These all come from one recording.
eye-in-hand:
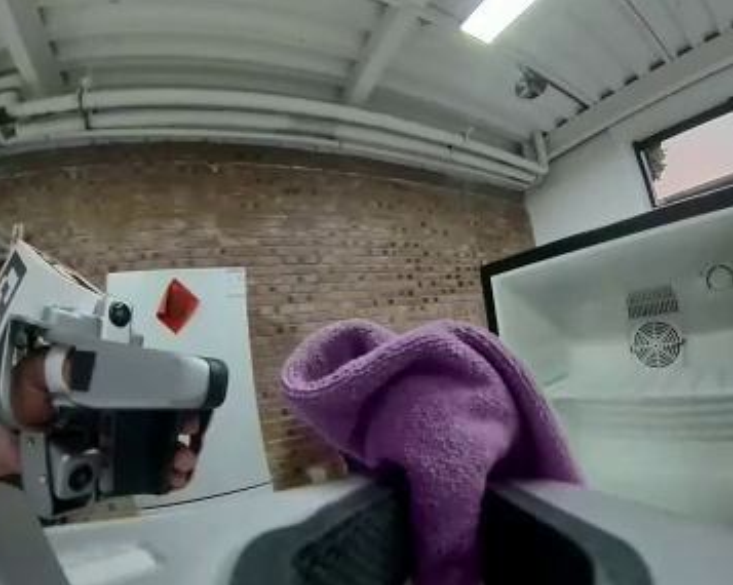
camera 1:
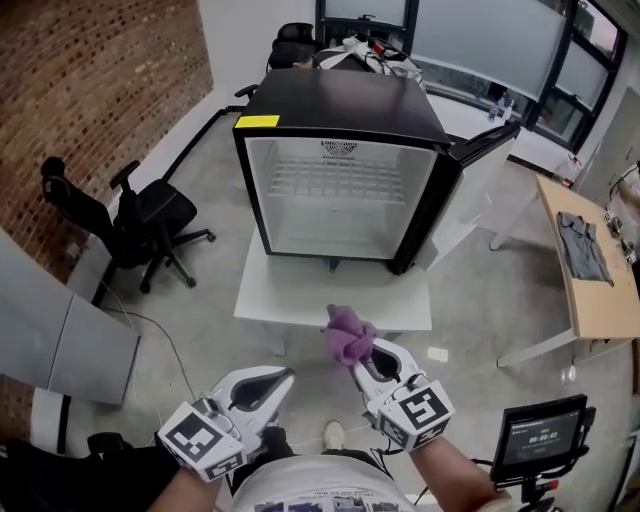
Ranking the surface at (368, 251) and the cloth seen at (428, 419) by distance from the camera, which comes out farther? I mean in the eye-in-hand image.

The surface at (368, 251)

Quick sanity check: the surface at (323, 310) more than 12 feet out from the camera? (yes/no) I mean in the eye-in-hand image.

No

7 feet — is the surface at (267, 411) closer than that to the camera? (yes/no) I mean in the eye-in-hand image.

Yes

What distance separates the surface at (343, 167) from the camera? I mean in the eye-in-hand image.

About 6.8 feet

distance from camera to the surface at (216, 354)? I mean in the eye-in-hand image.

About 3.5 feet

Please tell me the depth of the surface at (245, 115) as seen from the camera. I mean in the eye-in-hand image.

About 5.3 feet

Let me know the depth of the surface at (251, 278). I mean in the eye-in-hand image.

About 5.7 feet

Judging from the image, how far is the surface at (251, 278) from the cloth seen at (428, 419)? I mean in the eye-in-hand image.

About 5.9 feet

